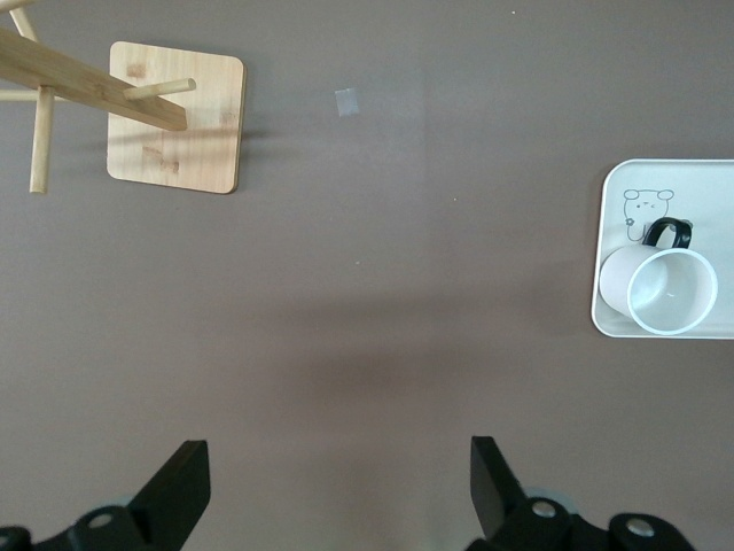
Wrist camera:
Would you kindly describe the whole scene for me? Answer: A plain grey-brown surface has a wooden stand with pegs at the upper left and a white tray holding a white mug with a black handle at the right. Two black gripper fingers reach in from the bottom edge.
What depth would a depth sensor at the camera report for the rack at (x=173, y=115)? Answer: Approx. 50.9 cm.
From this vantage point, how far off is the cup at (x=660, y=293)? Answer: Approx. 55.9 cm.
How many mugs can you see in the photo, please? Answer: There is one mug in the photo.
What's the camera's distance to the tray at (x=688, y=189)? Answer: Approx. 53.4 cm.
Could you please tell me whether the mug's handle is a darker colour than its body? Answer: Yes, it is darker.
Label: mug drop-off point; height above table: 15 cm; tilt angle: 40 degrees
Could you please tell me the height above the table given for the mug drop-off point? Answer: 15 cm
